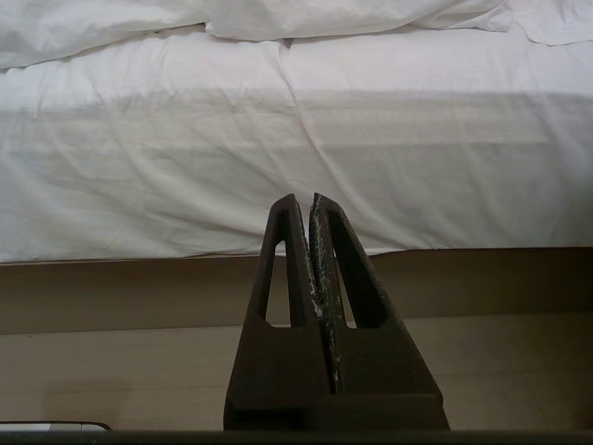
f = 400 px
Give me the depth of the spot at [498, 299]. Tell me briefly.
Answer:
From the lens, the spot at [498, 299] is about 86.7 cm away.
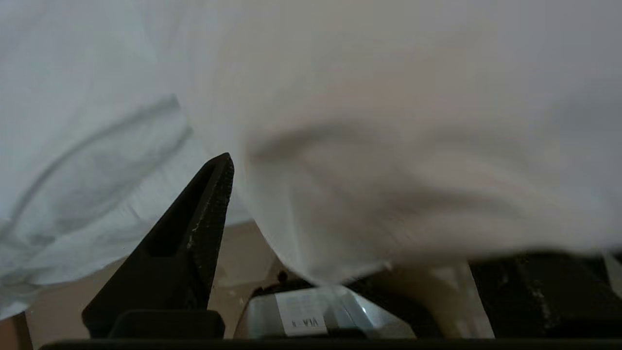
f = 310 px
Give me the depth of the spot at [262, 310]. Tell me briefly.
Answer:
From the lens, the spot at [262, 310] is about 70.2 cm away.
